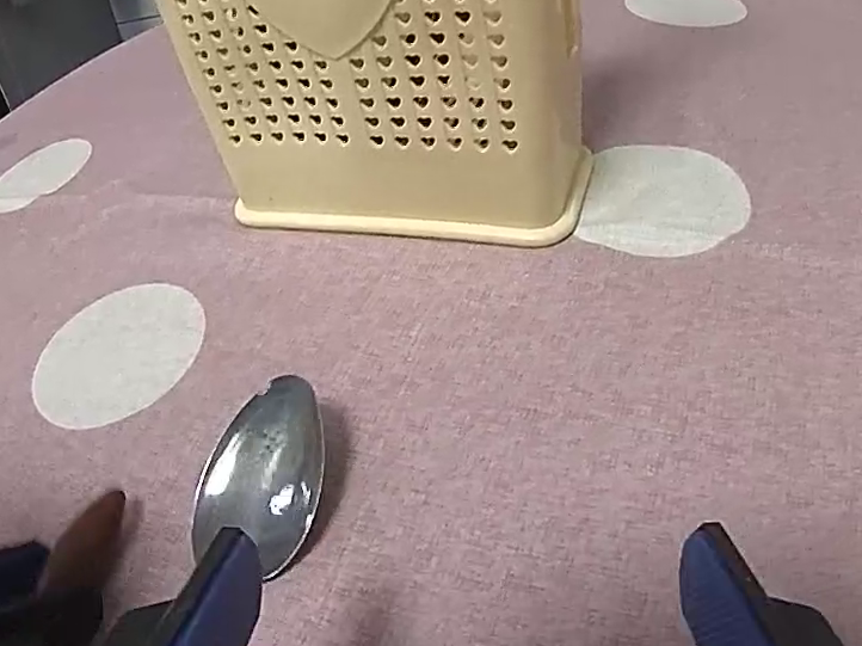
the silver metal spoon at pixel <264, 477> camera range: 16.8 cm.
